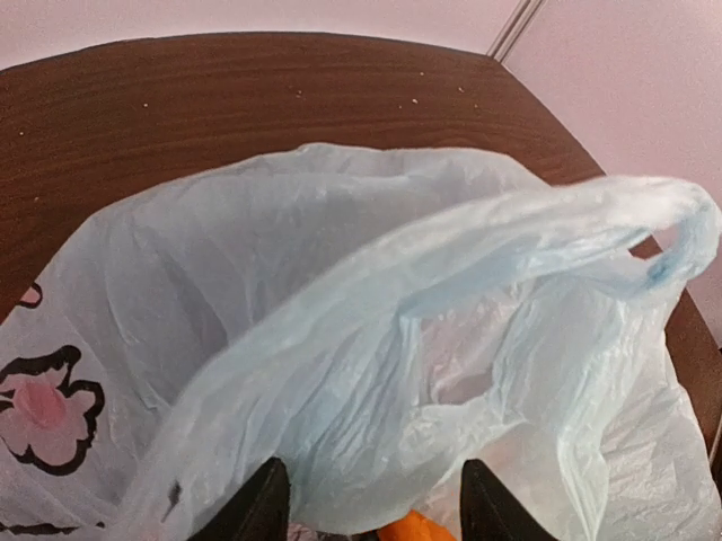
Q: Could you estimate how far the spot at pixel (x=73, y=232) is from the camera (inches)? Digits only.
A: 7.0
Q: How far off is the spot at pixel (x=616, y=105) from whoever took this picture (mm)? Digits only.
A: 506
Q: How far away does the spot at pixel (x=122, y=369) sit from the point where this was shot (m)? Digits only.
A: 0.159
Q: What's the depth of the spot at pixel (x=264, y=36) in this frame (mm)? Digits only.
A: 371
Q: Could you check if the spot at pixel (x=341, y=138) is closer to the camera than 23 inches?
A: Yes.
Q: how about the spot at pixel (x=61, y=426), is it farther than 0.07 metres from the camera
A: Yes.
